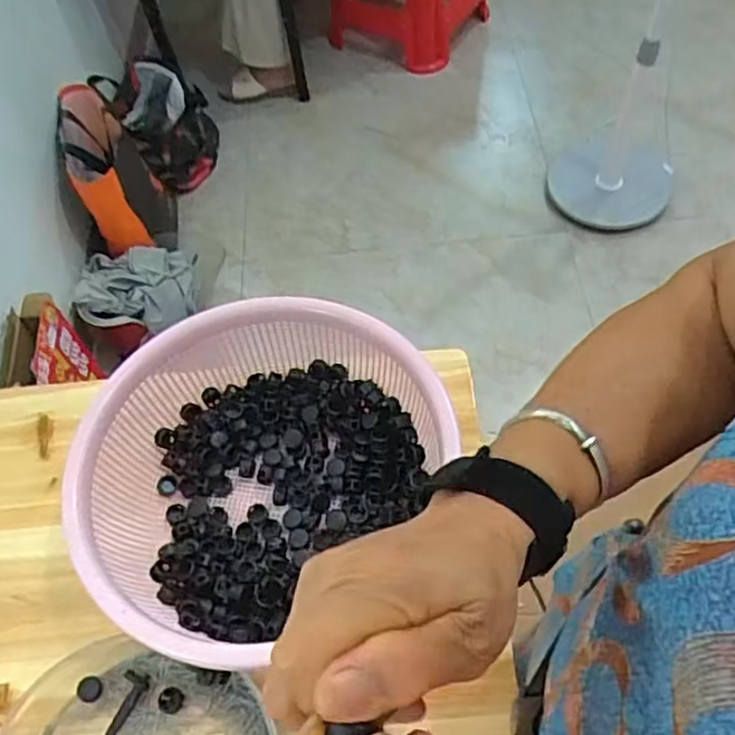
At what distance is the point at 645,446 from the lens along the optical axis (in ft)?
1.08

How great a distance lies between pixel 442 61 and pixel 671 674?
239.1 cm

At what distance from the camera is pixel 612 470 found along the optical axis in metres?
0.32

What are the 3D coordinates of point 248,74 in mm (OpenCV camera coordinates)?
(-316, -778, 1881)

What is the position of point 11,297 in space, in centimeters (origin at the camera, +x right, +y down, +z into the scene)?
(-75.8, -14.9, 150.9)

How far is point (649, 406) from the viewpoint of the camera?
13.12 inches

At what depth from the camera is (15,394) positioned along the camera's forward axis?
667mm

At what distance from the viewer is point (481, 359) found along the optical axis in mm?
1576

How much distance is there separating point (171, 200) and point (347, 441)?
1323 millimetres

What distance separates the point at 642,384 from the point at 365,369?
0.976 feet

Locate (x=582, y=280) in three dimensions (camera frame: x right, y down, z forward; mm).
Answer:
(537, -216, 1770)

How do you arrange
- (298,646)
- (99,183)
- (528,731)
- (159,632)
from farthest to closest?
(99,183) > (159,632) > (528,731) > (298,646)

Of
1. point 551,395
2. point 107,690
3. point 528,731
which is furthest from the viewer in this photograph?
point 107,690

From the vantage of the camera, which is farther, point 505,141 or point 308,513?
point 505,141

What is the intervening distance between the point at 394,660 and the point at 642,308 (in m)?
0.24

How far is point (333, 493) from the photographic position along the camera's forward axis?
0.58 m

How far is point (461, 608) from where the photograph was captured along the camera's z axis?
238 millimetres

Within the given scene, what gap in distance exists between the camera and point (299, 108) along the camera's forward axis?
79.28 inches

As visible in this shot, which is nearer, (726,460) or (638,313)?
(726,460)

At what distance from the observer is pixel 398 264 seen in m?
1.74

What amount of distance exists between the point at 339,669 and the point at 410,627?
2.8cm

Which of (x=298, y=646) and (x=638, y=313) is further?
(x=638, y=313)

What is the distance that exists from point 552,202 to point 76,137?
1204 millimetres
